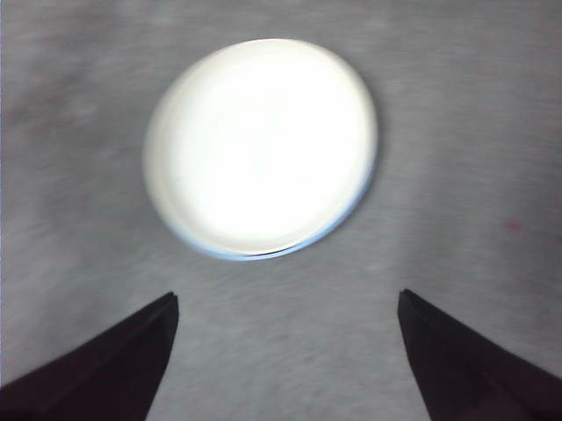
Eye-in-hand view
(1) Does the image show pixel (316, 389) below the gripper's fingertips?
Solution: yes
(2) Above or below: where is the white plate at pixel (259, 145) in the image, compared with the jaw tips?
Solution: above
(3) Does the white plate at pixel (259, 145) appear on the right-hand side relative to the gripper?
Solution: no
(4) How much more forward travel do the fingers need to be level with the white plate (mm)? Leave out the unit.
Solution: 276
